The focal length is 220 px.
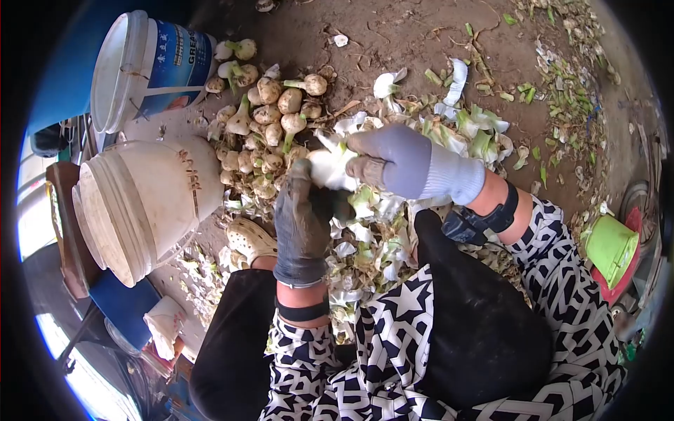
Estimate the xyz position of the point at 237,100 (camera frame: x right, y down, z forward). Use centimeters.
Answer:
(-28.1, -27.3, 45.2)

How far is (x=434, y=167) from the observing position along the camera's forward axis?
18.4 centimetres

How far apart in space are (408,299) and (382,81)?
412mm

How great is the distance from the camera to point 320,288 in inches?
10.67

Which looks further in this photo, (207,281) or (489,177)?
(207,281)

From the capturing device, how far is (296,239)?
0.225m

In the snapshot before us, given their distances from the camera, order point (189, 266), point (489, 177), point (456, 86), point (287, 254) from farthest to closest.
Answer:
point (189, 266), point (456, 86), point (287, 254), point (489, 177)

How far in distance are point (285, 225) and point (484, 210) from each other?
0.716ft

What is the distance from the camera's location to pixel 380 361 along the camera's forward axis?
0.154 meters

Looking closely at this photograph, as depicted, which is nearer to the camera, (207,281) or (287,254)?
(287,254)

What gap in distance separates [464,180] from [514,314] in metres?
0.133

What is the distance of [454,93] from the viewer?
0.386 meters

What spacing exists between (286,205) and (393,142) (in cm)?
12.4

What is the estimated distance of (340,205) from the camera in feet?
0.848

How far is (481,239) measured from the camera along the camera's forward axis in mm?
249

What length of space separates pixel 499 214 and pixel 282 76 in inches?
19.36

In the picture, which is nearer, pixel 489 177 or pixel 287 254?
pixel 489 177

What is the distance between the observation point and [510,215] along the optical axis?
0.194m

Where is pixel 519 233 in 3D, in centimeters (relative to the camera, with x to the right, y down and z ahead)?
(20.5, 3.2, 19.6)

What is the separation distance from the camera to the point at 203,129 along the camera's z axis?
0.488m

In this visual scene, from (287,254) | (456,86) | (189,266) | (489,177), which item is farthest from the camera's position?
(189,266)

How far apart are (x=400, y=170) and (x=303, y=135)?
335 millimetres

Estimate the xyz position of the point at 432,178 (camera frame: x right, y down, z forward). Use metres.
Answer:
(0.078, -0.026, 0.187)
